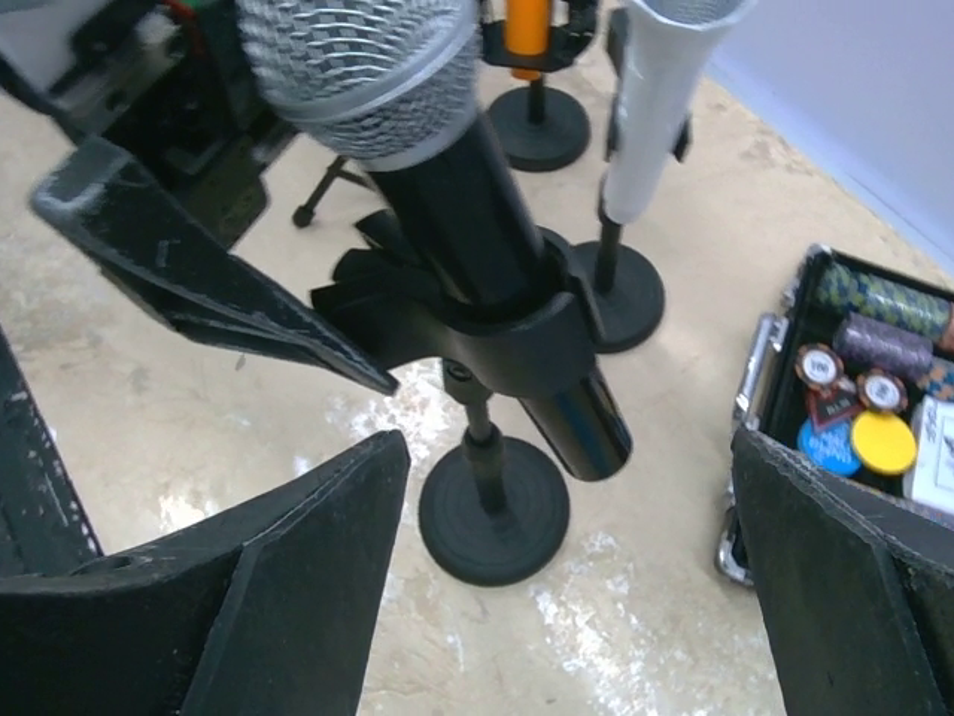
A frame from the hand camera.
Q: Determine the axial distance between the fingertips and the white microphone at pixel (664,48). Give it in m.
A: 0.178 meters
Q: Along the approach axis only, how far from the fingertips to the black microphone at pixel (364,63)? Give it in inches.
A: 2.1 inches
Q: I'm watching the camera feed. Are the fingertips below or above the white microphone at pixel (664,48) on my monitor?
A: below
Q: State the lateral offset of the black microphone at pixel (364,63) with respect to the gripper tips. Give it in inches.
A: 1.6 inches to the left
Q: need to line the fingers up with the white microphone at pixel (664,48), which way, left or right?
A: right
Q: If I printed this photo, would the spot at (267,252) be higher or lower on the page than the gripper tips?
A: higher
